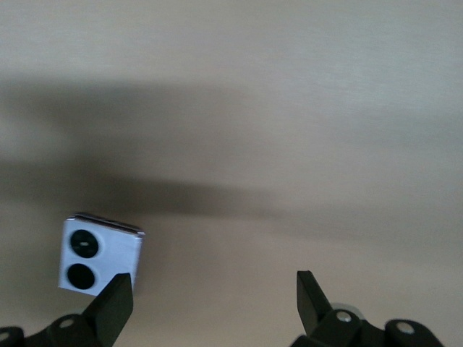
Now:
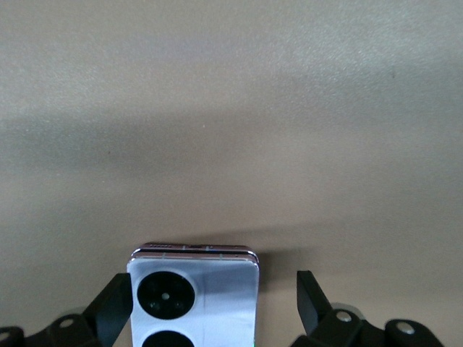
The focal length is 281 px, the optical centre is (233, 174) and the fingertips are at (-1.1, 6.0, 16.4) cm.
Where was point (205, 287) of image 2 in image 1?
[107, 245]
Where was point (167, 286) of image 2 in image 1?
[86, 239]
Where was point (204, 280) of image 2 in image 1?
[108, 240]
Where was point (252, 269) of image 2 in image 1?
[135, 241]
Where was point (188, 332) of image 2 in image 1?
[93, 267]
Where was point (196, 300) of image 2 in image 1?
[101, 250]
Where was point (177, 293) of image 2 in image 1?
[91, 243]
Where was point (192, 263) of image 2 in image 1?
[103, 229]
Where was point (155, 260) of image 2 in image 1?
[82, 223]
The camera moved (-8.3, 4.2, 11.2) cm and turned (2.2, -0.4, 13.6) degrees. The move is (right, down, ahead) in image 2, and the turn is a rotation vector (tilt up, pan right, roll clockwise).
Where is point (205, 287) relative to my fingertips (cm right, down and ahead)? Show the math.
Same point in image 1: (107, 245)
Lens distortion: small
Without the rotation = (107, 245) rotated by (-2.2, 0.4, -13.6) degrees = (129, 284)
Parallax in x = 129 − 205 = -76 px
Pixels from centre = 129 − 233 = -104 px
Depth = (focal length × move right − pixels from centre × move ahead) / parallax = (281 × (-8.3) − (-104) × 11.2) / (-76) = (-2332.3 − (-1164.8)) / (-76) = -1167.5 / (-76) = 15.4 cm
Right of the camera = (x − centre x) × depth / focal length = (205 − 233) × 15.4 / 281 = -1.5 cm
Down from the camera = (y − centre y) × depth / focal length = (287 − 174) × 15.4 / 281 = 6.2 cm
Offset = (right, down, depth) − fingertips = (-1.5, 6.2, 15.4) − (-1.1, 6.0, 16.4) = (-0.4, 0.2, -1.0) cm
Between the fingers? yes
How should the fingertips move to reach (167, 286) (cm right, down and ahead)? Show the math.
Same point in image 1: (86, 239)
Lens distortion: small
Without the rotation = (86, 239) rotated by (-2.2, 0.4, -13.6) degrees = (108, 283)
Parallax in x = 108 − 167 = -59 px
Pixels from centre = 108 − 233 = -125 px
Depth = (focal length × move right − pixels from centre × move ahead) / parallax = (281 × (-8.3) − (-125) × 11.2) / (-59) = (-2332.3 − (-1400)) / (-59) = -932.3 / (-59) = 15.8 cm
Right of the camera = (x − centre x) × depth / focal length = (167 − 233) × 15.8 / 281 = -3.7 cm
Down from the camera = (y − centre y) × depth / focal length = (286 − 174) × 15.8 / 281 = 6.3 cm
Offset = (right, down, depth) − fingertips = (-3.7, 6.3, 15.8) − (-1.1, 6.0, 16.4) = (-2.6, 0.3, -0.6) cm
Between the fingers? maybe
